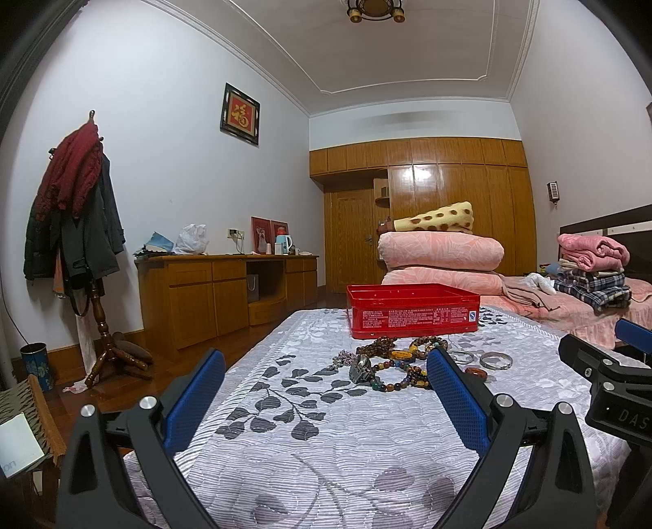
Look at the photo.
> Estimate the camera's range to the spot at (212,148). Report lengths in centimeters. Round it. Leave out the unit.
204
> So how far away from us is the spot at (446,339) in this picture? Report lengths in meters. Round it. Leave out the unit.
0.38
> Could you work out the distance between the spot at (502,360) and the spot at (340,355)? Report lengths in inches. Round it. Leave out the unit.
9
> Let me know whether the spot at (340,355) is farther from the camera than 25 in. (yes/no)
No
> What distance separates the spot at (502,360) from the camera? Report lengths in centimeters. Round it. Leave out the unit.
26
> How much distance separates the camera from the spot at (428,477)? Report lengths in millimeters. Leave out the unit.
106
